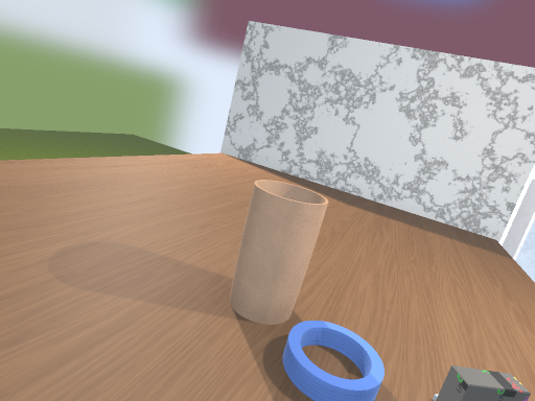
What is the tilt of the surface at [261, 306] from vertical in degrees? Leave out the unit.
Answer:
3
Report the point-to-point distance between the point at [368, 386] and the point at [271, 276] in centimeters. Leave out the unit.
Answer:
14.5
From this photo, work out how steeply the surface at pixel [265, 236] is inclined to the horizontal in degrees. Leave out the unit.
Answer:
89
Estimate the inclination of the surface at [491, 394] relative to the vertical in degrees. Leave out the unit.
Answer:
1
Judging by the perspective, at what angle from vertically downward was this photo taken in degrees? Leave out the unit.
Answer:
76
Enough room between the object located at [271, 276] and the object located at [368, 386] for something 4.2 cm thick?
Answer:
No.
